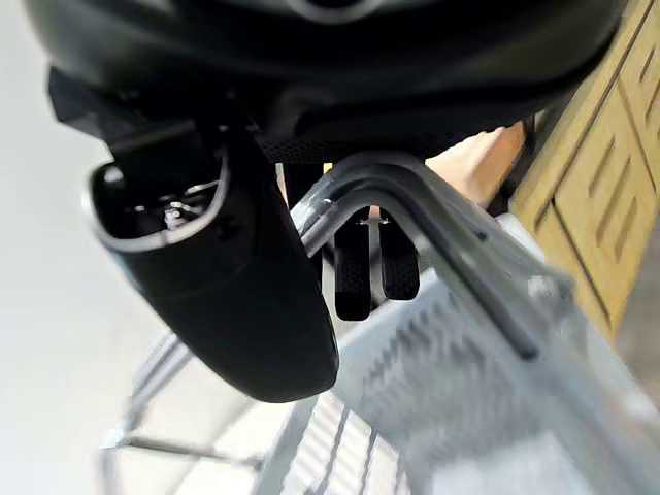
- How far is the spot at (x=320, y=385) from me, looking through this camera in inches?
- 3.6 inches
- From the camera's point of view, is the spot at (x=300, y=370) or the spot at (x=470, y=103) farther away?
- the spot at (x=300, y=370)
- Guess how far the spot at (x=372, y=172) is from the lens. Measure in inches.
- 3.0 inches
